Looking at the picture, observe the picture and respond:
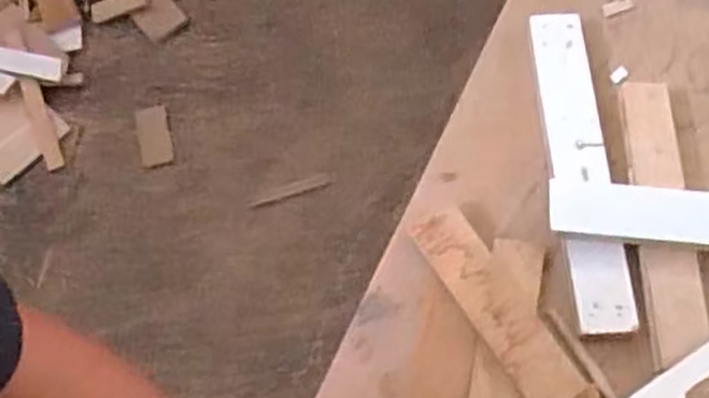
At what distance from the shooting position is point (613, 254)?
61.0 centimetres

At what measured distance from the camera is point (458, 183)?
670 millimetres

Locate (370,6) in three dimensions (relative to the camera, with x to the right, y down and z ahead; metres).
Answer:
(0.033, -0.390, 1.582)

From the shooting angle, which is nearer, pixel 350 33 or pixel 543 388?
pixel 543 388

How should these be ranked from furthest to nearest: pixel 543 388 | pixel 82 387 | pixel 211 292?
pixel 211 292 > pixel 543 388 > pixel 82 387

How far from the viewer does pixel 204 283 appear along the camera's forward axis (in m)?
1.457

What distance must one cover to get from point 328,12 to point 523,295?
110.1 cm

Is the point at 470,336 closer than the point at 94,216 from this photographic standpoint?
Yes

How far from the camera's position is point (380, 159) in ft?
4.859

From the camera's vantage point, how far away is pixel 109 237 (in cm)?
149.0

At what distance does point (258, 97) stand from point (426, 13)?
1.213 ft

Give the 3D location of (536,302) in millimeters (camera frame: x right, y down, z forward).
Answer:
(145, 82, 625)

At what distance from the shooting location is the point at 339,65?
1.569m

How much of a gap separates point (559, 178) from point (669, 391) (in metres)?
0.179

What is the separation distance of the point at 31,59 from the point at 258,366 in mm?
748

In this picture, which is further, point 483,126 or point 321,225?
point 321,225

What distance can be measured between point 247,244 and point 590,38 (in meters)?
0.899

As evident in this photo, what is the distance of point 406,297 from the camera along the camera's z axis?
633 millimetres

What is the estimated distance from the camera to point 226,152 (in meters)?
1.528

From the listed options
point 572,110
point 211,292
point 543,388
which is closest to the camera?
point 543,388

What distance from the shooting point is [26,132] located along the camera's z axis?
156.1 centimetres

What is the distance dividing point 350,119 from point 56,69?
1.917 feet

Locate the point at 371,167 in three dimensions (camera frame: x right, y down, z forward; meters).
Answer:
(0.033, -0.060, 1.471)
